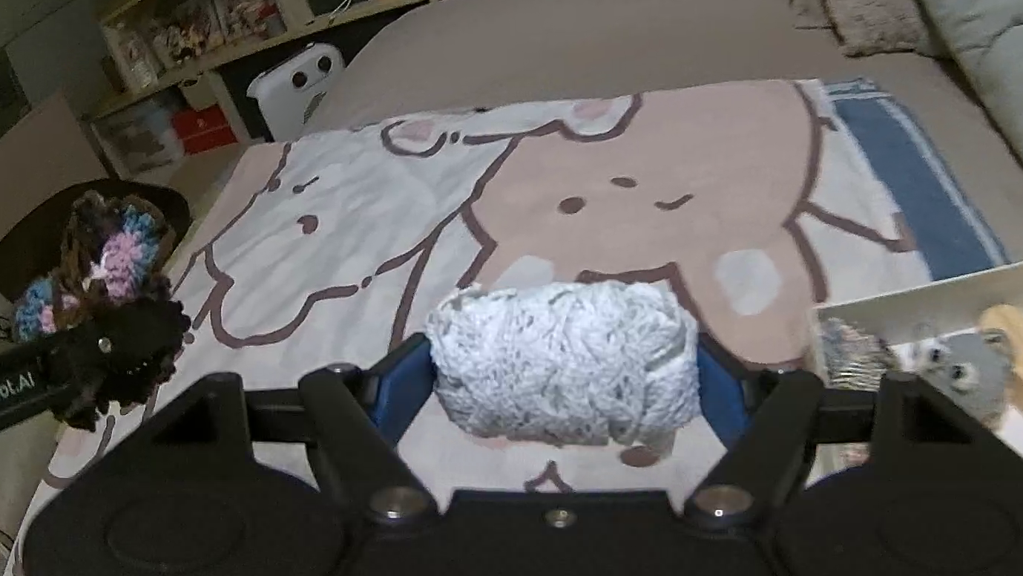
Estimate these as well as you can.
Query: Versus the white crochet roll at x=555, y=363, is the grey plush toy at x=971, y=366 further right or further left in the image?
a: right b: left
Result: a
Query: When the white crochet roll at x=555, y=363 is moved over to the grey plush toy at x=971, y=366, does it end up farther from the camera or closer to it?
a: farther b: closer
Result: a
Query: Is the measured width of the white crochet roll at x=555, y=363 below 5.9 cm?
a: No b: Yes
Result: b
